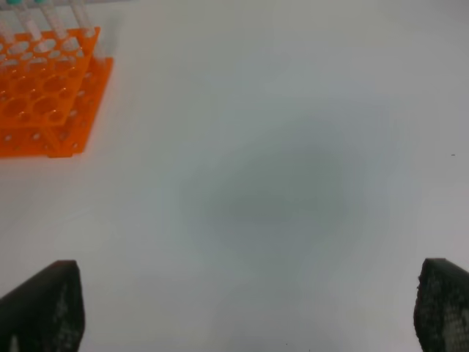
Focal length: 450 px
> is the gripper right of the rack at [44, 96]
yep
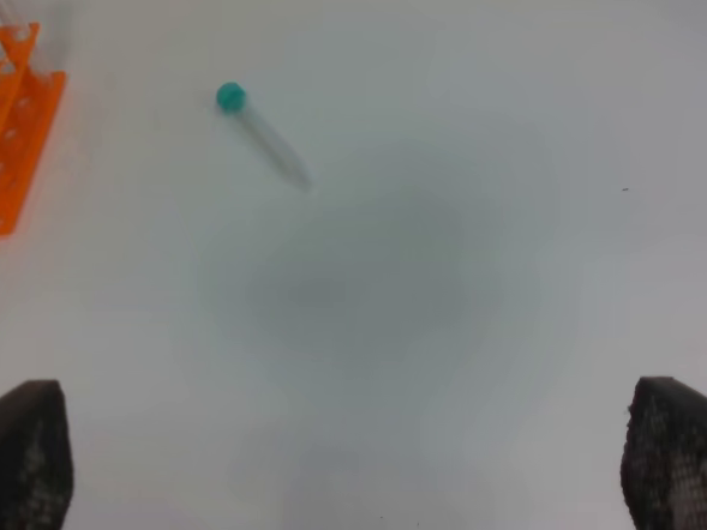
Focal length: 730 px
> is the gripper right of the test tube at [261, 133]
yep
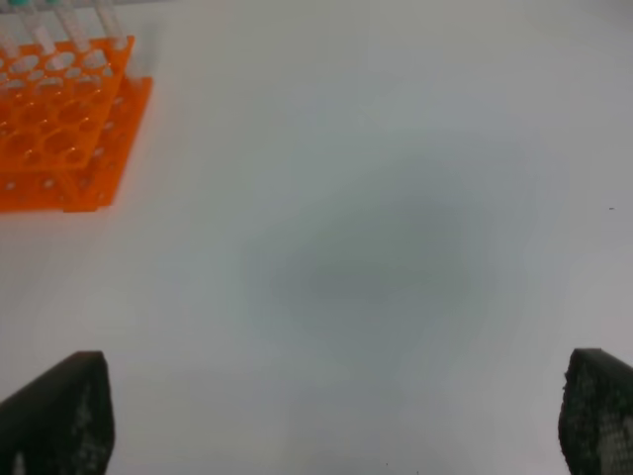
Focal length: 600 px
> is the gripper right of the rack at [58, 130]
yep
